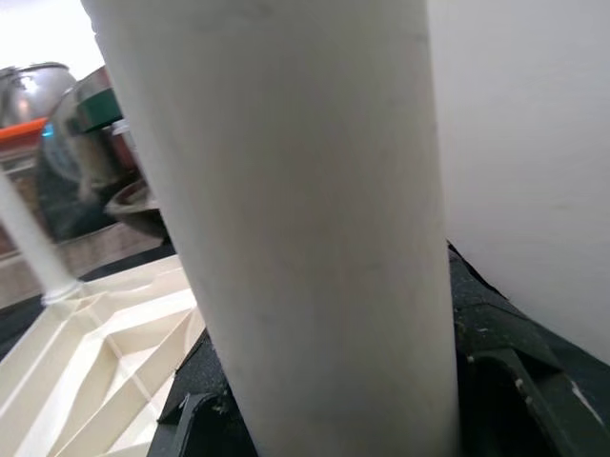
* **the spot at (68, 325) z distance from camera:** 13.0 inches
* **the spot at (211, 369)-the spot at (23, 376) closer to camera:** the spot at (211, 369)
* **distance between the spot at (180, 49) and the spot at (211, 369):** 1.9 inches
